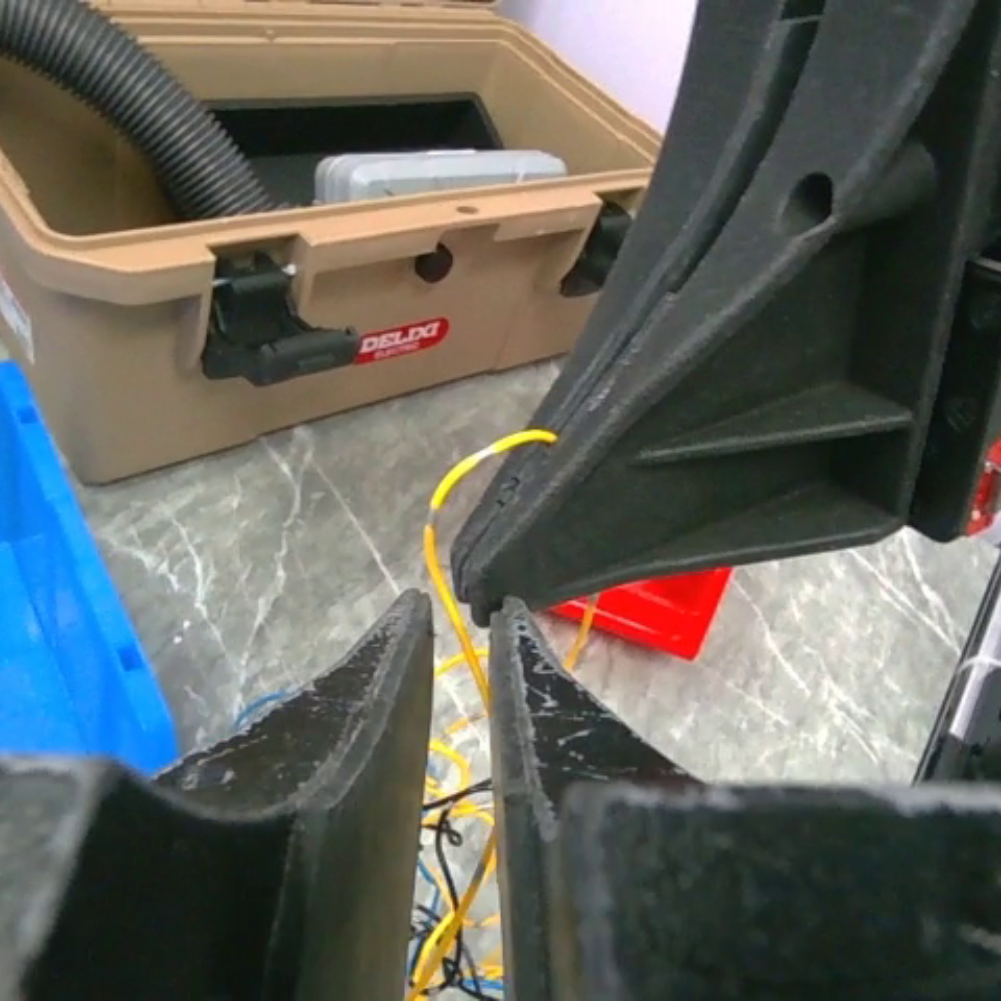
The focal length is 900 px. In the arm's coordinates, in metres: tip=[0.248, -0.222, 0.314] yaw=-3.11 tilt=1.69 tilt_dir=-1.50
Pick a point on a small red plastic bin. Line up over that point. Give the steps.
Small red plastic bin: pixel (657, 614)
Going straight down, the gripper lands at: (461, 611)
Error right in the picture ~ 0.172 m
Error up in the picture ~ 0.238 m
Picture right, in the arm's axes = (cos(yaw), sin(yaw)) = (cos(-3.11), sin(-3.11)) = (-1.000, -0.032)
Picture up, in the arm's axes = (-sin(yaw), cos(yaw)) = (0.032, -1.000)
Move = error right * picture right + error up * picture up = 0.172 * (-1.000, -0.032) + 0.238 * (0.032, -1.000) = (-0.164, -0.244) m
New position = tip + move = (0.248, -0.222) + (-0.164, -0.244) = (0.084, -0.466) m
Length of the move = sqrt((-0.164)**2 + (-0.244)**2) = 0.294 m
Already lined up (within 0.02 m)? 0.294 >= 0.02, so no
